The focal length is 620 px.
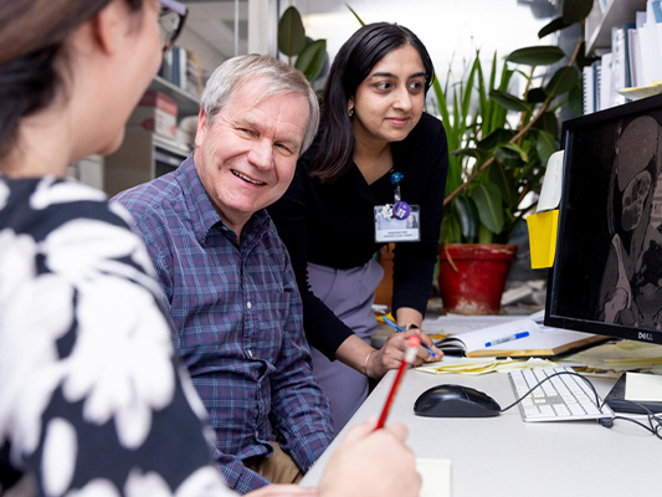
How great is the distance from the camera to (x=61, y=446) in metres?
0.37

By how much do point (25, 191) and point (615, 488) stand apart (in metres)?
0.64

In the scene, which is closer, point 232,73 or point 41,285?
point 41,285

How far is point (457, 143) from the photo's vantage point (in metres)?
2.58

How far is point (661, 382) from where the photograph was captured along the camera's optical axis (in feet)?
3.34

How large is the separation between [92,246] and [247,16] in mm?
2984

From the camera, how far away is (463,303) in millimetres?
2388

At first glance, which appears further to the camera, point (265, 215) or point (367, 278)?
point (367, 278)

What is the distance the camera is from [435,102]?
2.88 meters

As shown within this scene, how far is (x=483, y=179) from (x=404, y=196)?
2.75 ft

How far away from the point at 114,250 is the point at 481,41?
9.42 feet

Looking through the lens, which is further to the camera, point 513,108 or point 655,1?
point 513,108

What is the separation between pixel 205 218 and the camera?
115 cm

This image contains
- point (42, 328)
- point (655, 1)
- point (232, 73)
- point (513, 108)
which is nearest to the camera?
point (42, 328)

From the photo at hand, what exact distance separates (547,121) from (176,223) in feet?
6.28

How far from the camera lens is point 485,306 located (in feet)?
7.79

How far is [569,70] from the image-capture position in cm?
244

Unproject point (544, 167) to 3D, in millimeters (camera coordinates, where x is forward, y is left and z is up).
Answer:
(2446, -848, 323)

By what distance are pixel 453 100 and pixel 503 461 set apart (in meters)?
2.00

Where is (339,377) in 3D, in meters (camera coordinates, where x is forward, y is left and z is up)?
(1.76, -0.02, -0.36)

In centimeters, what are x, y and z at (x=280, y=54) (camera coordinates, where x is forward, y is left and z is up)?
(318, 26, 99)

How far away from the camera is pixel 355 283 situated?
189cm

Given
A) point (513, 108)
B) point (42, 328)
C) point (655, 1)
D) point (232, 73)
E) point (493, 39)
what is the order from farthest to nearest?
point (493, 39), point (513, 108), point (655, 1), point (232, 73), point (42, 328)
